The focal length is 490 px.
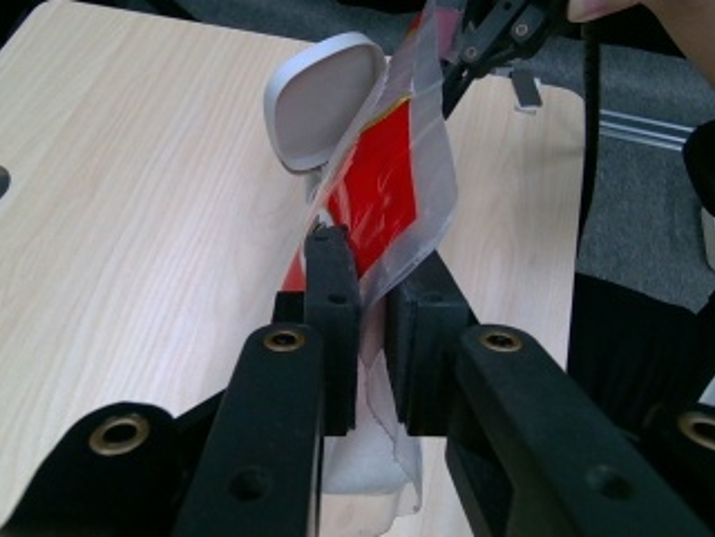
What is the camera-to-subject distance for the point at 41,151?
0.44 metres

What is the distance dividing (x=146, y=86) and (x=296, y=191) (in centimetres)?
20.2

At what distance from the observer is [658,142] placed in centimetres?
122.9

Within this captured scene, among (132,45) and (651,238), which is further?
(651,238)

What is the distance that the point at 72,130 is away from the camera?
44.8 cm

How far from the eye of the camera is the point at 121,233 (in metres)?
0.40

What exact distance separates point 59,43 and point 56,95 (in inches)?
3.01

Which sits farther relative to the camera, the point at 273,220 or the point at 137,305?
the point at 273,220

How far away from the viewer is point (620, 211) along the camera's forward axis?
1139 millimetres

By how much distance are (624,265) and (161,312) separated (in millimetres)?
1017

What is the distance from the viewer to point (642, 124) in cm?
125.0

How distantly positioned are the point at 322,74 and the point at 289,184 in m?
0.18

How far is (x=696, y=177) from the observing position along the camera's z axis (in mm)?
374

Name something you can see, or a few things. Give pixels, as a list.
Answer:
- pouch (396, 168)

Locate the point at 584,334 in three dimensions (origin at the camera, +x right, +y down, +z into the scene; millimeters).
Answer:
(206, 60, 452)

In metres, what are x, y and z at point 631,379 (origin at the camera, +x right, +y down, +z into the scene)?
(0.236, 0.096, 0.430)

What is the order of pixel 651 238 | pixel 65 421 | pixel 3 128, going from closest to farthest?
pixel 65 421 < pixel 3 128 < pixel 651 238

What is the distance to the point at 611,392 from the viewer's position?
0.42 metres
